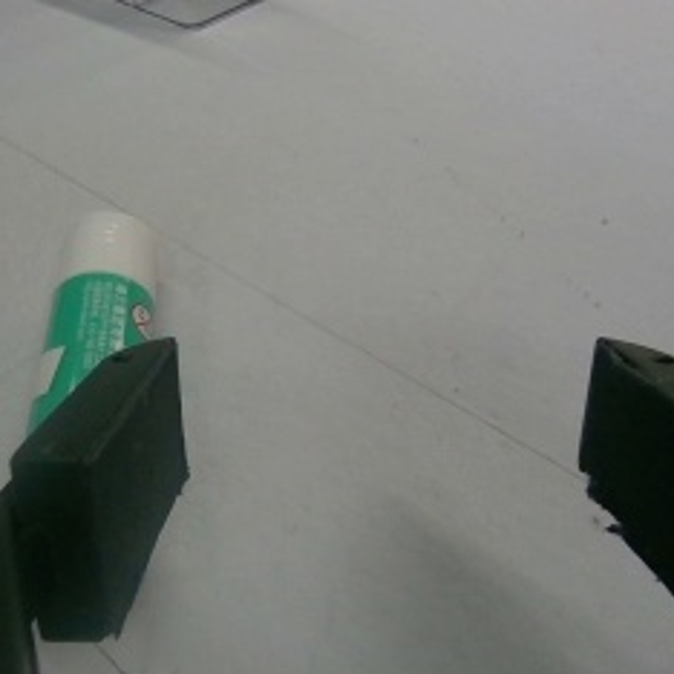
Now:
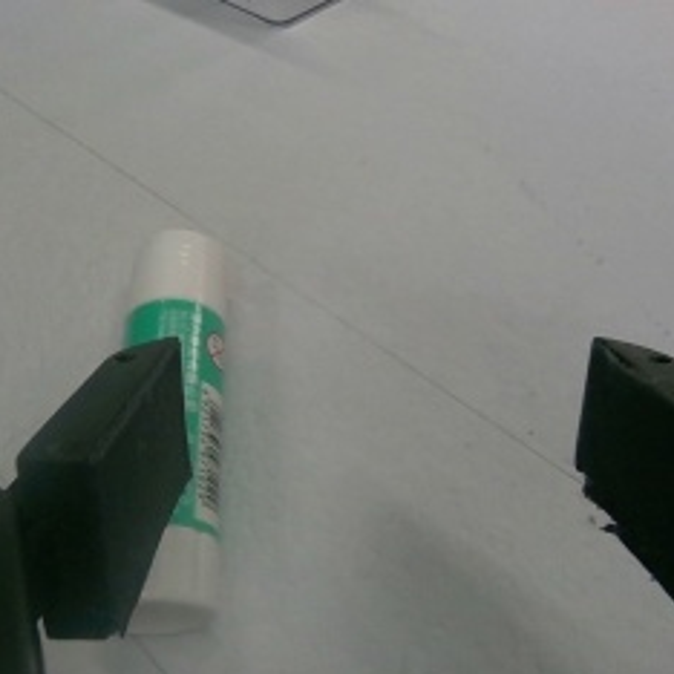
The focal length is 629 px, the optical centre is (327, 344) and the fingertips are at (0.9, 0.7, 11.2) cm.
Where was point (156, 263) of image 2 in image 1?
[83, 242]
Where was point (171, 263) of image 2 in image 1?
[97, 241]
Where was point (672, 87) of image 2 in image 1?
[590, 81]
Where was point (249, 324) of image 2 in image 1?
[181, 304]
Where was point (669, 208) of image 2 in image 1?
[589, 187]
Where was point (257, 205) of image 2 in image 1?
[189, 197]
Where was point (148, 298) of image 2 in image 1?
[73, 273]
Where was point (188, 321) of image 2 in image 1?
[113, 292]
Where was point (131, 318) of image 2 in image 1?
[58, 294]
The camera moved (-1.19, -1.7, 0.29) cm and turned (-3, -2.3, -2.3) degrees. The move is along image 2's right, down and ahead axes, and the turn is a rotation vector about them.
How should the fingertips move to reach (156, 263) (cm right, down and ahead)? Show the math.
Same point in image 1: (83, 242)
Lens distortion: small
Without the rotation = (83, 242) rotated by (3, 2.3, 2.3) degrees = (114, 200)
Shift in y = 200 − 263 = -63 px
Pixels from centre = 200 − 344 = -144 px
Depth = (focal length × move down − pixels from centre × move ahead) ÷ shift = (629 × (-1.7) − (-144) × 0.29) ÷ (-63) = (-1069.3 − (-41.76)) ÷ (-63) = -1027.54 ÷ (-63) = 16.3 cm
Right of the camera = (x − centre x) × depth ÷ focal length = (156 − 327) × 16.3 ÷ 629 = -4.4 cm
Down from the camera = (y − centre y) × depth ÷ focal length = (263 − 344) × 16.3 ÷ 629 = -2.1 cm
From the fingertips = (right, down, depth) − fingertips = (-4.4, -2.1, 16.3) − (0.9, 0.7, 11.2) = (-5.3, -2.8, 5.1) cm
Between the fingers? no
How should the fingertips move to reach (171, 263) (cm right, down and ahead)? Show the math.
Same point in image 1: (97, 241)
Lens distortion: small
Without the rotation = (97, 241) rotated by (3, 2.3, 2.3) degrees = (128, 200)
Shift in y = 200 − 263 = -63 px
Pixels from centre = 200 − 344 = -144 px
Depth = (focal length × move down − pixels from centre × move ahead) ÷ shift = (629 × (-1.7) − (-144) × 0.29) ÷ (-63) = (-1069.3 − (-41.76)) ÷ (-63) = -1027.54 ÷ (-63) = 16.3 cm
Right of the camera = (x − centre x) × depth ÷ focal length = (171 − 327) × 16.3 ÷ 629 = -4.0 cm
Down from the camera = (y − centre y) × depth ÷ focal length = (263 − 344) × 16.3 ÷ 629 = -2.1 cm
From the fingertips = (right, down, depth) − fingertips = (-4.0, -2.1, 16.3) − (0.9, 0.7, 11.2) = (-4.9, -2.8, 5.1) cm
Between the fingers? no
